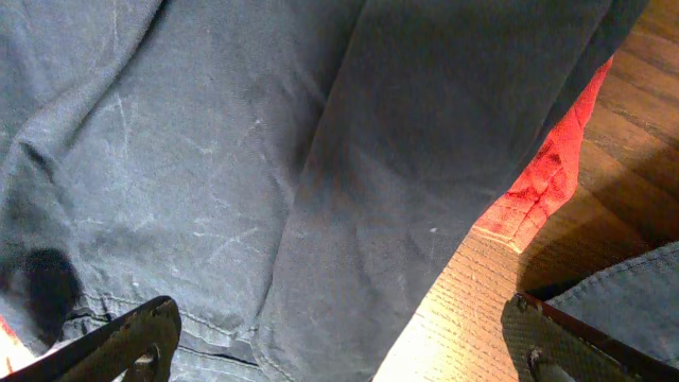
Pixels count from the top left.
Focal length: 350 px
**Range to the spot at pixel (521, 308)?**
0.089 meters

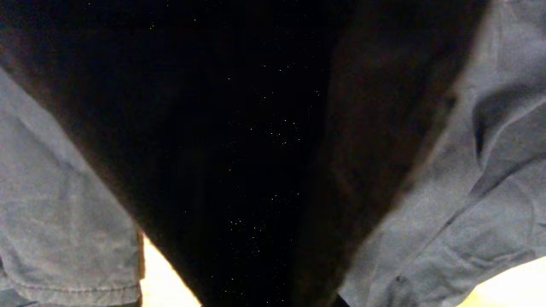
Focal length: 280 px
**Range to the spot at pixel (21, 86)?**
0.130 meters

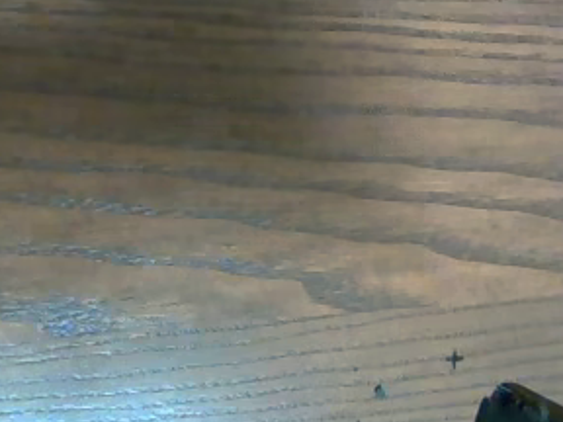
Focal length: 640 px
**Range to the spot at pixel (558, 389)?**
0.226 meters

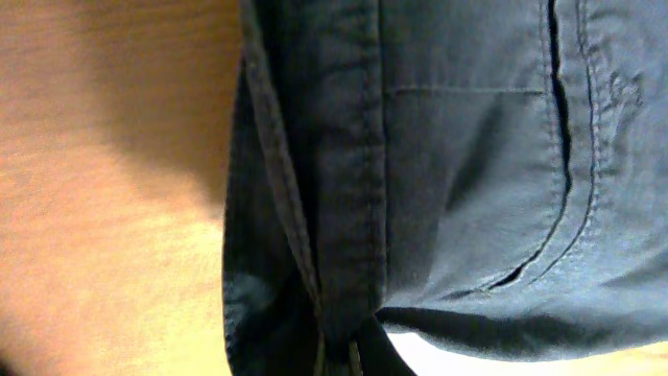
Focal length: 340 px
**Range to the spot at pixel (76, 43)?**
0.078 meters

